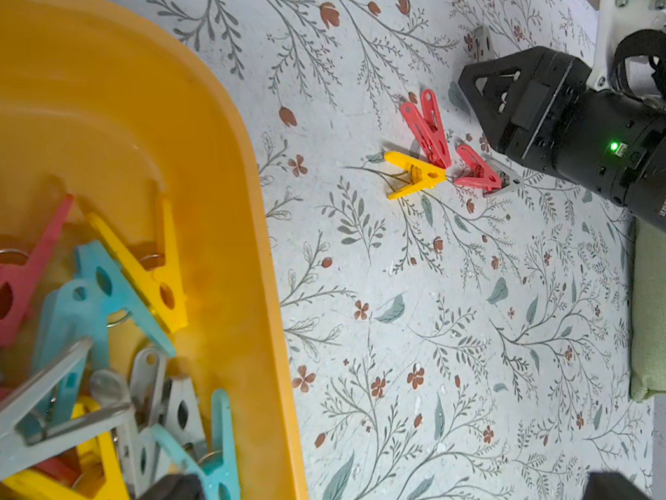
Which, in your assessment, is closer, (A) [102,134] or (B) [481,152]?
(A) [102,134]

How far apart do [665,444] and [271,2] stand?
78.3cm

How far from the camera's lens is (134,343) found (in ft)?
0.656

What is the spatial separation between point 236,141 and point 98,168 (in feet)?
0.226

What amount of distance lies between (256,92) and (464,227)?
0.190 meters

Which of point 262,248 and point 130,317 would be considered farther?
point 130,317

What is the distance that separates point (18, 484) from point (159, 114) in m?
0.130

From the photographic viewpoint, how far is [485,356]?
1.150 ft

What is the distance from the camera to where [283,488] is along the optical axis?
6.95 inches

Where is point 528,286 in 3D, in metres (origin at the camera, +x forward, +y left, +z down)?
(0.397, -0.195, 0.034)

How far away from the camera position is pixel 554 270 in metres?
0.428

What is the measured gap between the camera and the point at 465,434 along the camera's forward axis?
32.9 cm

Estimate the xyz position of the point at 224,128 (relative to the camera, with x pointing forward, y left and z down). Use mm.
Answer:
(168, 39, -42)

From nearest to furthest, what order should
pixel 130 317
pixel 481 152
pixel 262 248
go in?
pixel 262 248, pixel 130 317, pixel 481 152

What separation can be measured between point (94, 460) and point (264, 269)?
0.092 meters

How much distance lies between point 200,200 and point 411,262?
162mm

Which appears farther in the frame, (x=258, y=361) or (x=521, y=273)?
(x=521, y=273)

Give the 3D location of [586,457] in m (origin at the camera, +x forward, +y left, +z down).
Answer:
(0.451, -0.295, 0.227)

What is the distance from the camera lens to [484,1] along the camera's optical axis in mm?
381

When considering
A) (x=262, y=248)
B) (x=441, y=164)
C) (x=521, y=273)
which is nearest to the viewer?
(x=262, y=248)

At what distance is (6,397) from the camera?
156 mm

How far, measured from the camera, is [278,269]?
9.65 inches

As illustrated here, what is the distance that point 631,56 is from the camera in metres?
0.236
